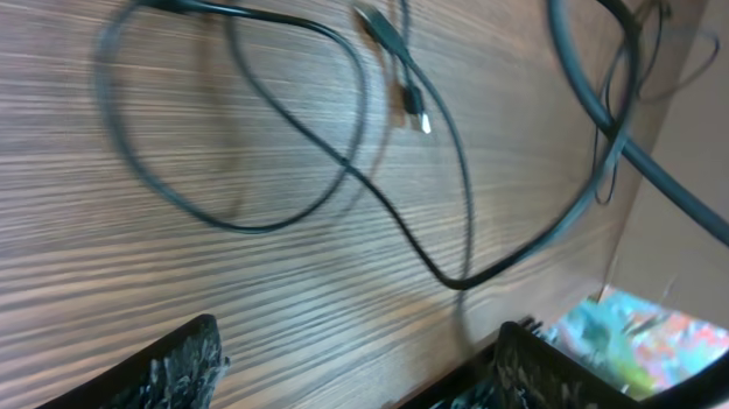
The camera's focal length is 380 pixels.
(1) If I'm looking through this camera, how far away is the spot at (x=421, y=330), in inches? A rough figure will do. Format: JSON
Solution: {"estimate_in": 14}
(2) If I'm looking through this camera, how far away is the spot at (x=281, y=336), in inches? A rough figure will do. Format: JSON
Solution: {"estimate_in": 10}
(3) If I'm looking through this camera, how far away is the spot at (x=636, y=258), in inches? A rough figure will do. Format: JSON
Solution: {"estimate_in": 31}
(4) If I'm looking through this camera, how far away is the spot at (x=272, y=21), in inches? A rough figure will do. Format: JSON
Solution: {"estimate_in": 7}
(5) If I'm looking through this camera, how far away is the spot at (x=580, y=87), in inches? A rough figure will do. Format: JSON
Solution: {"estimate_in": 17}
